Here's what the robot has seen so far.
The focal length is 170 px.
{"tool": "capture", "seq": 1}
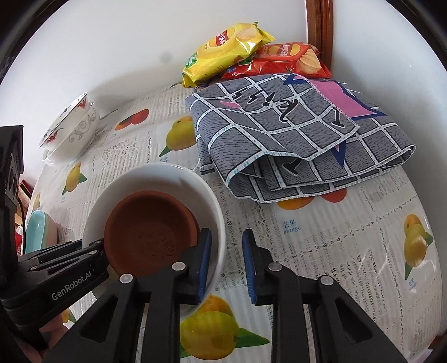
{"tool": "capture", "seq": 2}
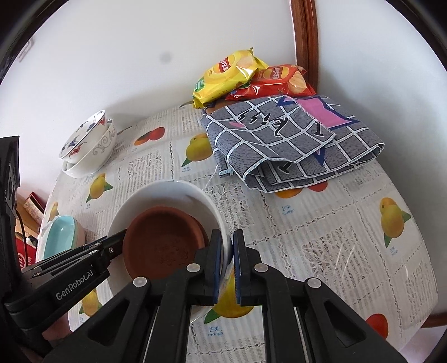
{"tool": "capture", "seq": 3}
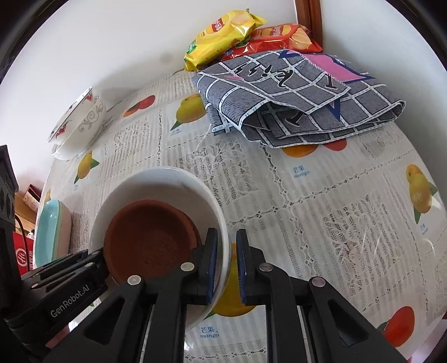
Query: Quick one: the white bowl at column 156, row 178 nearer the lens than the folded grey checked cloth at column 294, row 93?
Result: yes
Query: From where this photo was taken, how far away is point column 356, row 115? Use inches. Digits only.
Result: 5.8
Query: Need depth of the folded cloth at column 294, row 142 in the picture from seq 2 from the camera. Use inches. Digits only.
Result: 9.3
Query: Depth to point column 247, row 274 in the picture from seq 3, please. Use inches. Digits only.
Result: 2.9
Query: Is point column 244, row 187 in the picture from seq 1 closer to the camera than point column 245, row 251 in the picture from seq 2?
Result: no
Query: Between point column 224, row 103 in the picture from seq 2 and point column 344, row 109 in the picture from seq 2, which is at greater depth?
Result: point column 224, row 103 in the picture from seq 2
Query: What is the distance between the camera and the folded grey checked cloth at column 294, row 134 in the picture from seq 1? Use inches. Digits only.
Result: 6.3
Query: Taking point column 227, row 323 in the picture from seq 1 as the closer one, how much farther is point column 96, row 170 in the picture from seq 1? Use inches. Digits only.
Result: 4.9
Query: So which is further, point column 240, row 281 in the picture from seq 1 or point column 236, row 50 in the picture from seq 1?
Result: point column 236, row 50 in the picture from seq 1
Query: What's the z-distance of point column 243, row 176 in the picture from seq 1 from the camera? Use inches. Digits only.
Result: 5.8
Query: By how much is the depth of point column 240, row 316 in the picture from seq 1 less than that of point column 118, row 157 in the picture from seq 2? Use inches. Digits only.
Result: 9.2
